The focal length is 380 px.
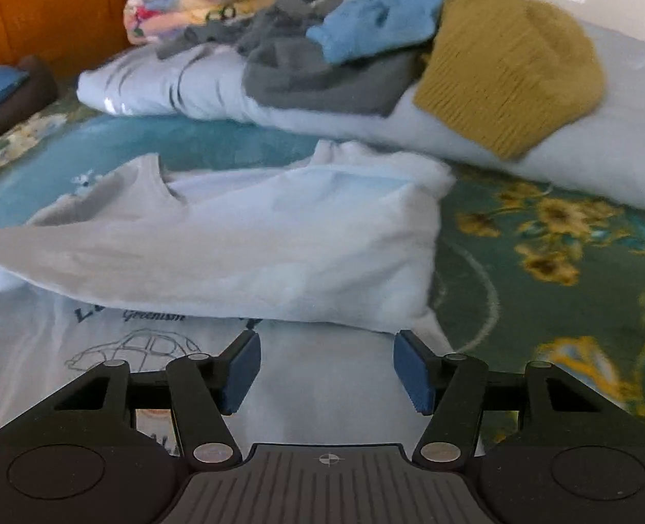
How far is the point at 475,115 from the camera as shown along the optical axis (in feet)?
0.822

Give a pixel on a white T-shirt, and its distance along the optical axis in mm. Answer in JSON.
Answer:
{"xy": [251, 250], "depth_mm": 225}

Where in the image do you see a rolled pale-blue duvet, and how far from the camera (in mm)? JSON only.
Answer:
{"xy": [641, 158], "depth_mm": 208}

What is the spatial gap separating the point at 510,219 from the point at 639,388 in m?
0.142

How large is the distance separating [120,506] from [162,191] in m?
0.289

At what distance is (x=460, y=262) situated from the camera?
0.216m

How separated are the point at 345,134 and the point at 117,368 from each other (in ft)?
0.936

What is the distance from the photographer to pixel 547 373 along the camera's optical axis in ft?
0.266

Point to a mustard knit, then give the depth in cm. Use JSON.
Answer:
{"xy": [507, 56], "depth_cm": 23.6}

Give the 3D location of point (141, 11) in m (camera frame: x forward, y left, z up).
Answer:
(0.876, 0.546, 0.745)

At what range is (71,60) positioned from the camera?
84.4 cm

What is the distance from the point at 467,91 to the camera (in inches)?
9.99

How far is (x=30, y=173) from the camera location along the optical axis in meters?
0.420

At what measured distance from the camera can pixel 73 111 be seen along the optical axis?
1.961 ft

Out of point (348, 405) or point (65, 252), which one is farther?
point (65, 252)

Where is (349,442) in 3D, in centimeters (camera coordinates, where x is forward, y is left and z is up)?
(14.2, -1.1, -7.2)

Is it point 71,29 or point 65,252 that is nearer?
point 65,252

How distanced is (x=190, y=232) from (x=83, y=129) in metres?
0.431

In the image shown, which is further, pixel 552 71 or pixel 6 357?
pixel 552 71

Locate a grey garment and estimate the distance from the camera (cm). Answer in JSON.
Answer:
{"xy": [323, 76], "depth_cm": 29.8}

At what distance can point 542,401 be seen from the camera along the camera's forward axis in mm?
69
